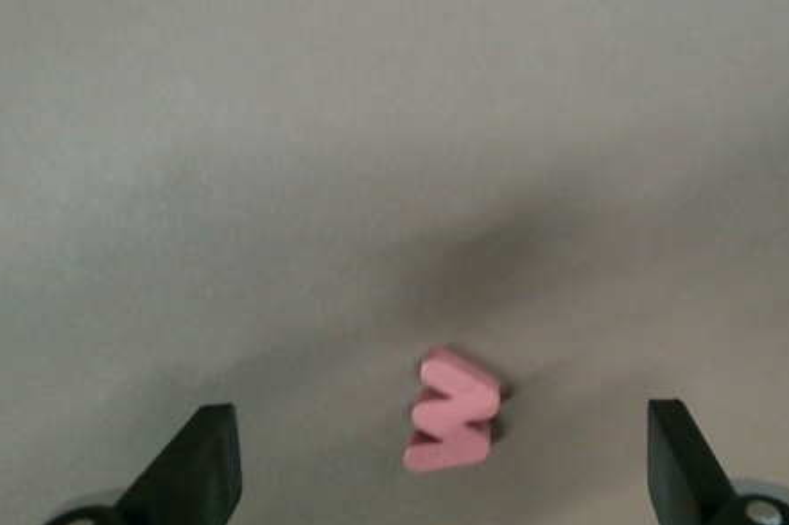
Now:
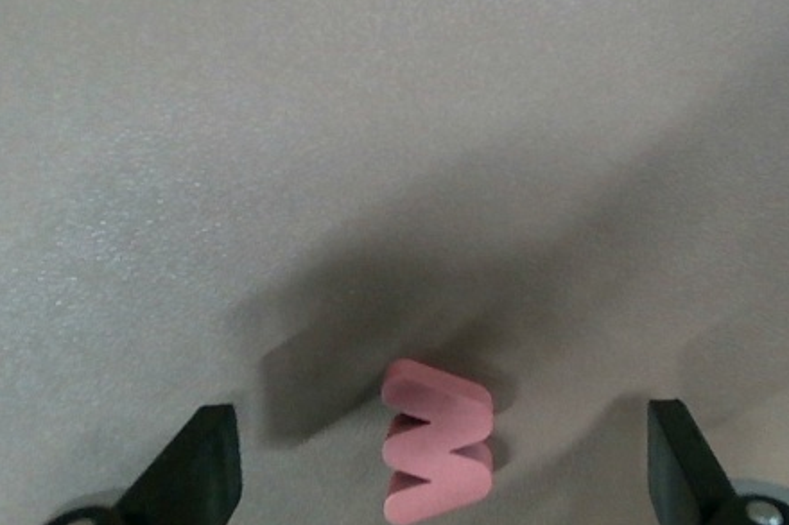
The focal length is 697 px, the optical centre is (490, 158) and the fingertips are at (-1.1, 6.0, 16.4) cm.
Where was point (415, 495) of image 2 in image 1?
[429, 451]
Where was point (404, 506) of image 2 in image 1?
[420, 458]
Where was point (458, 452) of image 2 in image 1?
[467, 424]
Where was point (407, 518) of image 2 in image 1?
[422, 467]
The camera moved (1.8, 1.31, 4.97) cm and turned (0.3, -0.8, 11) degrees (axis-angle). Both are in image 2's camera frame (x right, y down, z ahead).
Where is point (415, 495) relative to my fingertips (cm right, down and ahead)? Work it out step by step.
In image 1: (429, 451)
Lens distortion: small
Without the rotation = (429, 451) rotated by (-0.3, 0.8, -11) degrees = (496, 460)
Shift in x = 496 - 415 = 81 px
Pixels from centre = 496 - 490 = 6 px
Depth = (focal length × move right - pixels from centre × move ahead) / shift = (697 × 1.8 - 6 × 4.97) / 81 = (1254.6 - 29.82) / 81 = 1224.78 / 81 = 15.1 cm
Right of the camera = (x - centre x) × depth / focal length = (415 - 490) × 15.1 / 697 = -1.6 cm
Down from the camera = (y - centre y) × depth / focal length = (495 - 158) × 15.1 / 697 = 7.3 cm
Offset = (right, down, depth) - fingertips = (-1.6, 7.3, 15.1) - (-1.1, 6.0, 16.4) = (-0.5, 1.3, -1.3) cm
Between the fingers? maybe
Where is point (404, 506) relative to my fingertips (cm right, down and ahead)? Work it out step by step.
In image 1: (420, 458)
Lens distortion: small
Without the rotation = (420, 458) rotated by (-0.3, 0.8, -11) degrees = (489, 469)
Shift in x = 489 - 404 = 85 px
Pixels from centre = 489 - 490 = -1 px
Depth = (focal length × move right - pixels from centre × move ahead) / shift = (697 × 1.8 - (-1) × 4.97) / 85 = (1254.6 - (-4.97)) / 85 = 1259.57 / 85 = 14.8 cm
Right of the camera = (x - centre x) × depth / focal length = (404 - 490) × 14.8 / 697 = -1.8 cm
Down from the camera = (y - centre y) × depth / focal length = (506 - 158) × 14.8 / 697 = 7.4 cm
Offset = (right, down, depth) - fingertips = (-1.8, 7.4, 14.8) - (-1.1, 6.0, 16.4) = (-0.7, 1.4, -1.6) cm
Between the fingers? maybe
